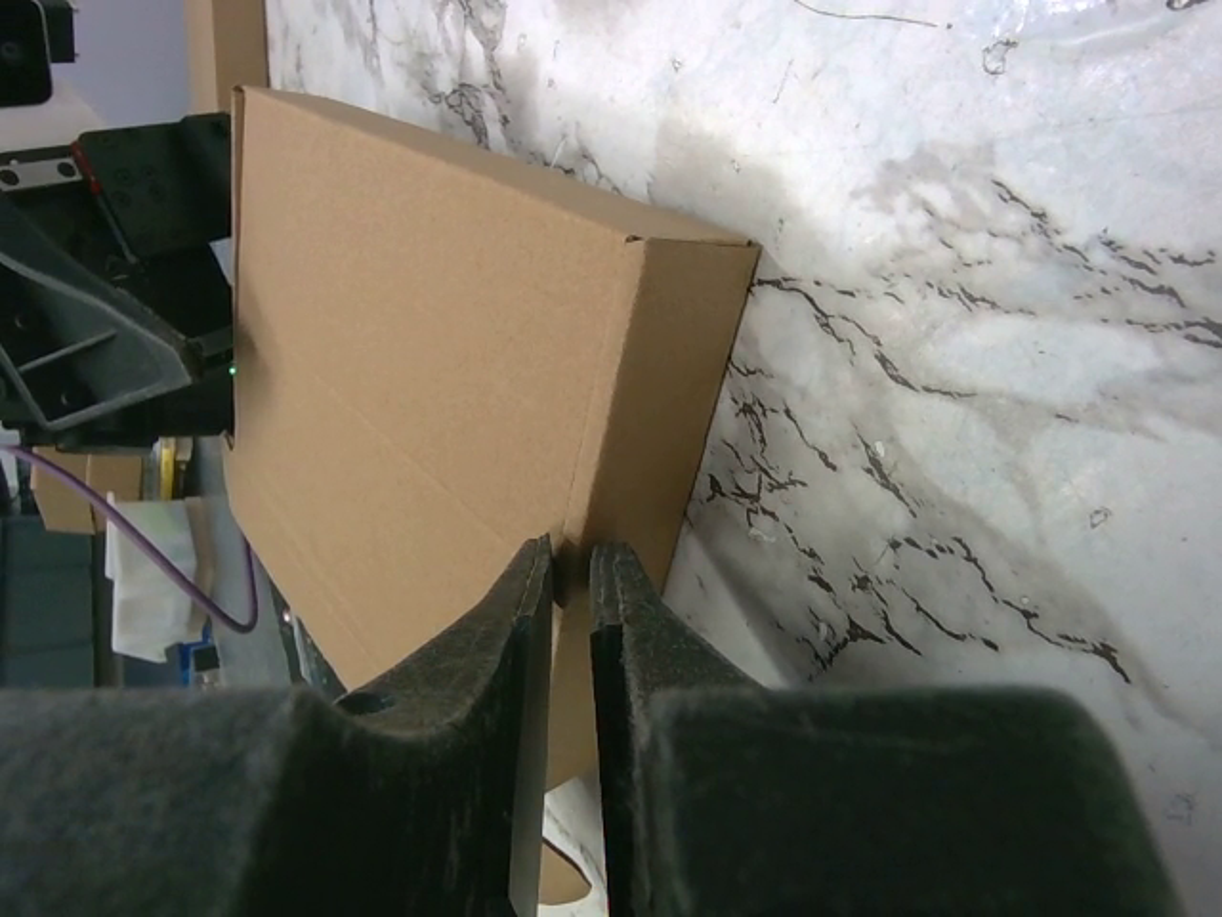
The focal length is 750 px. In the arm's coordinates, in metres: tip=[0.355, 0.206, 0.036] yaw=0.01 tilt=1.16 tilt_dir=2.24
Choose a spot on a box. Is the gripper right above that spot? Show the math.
Box: at (485, 342)
Going straight down, the gripper lands at: (675, 540)
Error right in the picture: about -0.020 m
Error up in the picture: about 0.042 m
Picture right, in the arm's axes = (cos(yaw), sin(yaw)) = (cos(0.01), sin(0.01)) = (1.000, 0.010)
Picture up, in the arm's axes = (-sin(yaw), cos(yaw)) = (-0.010, 1.000)
Move = error right * picture right + error up * picture up = -0.020 * (1.000, 0.010) + 0.042 * (-0.010, 1.000) = (-0.020, 0.042) m
Goal = tip + move = (0.355, 0.206) + (-0.020, 0.042) = (0.335, 0.248) m
Length of the move = sqrt((-0.020)^2 + 0.042^2) = 0.047 m
Lined up (within 0.02 m)? 0.047 >= 0.02, so no
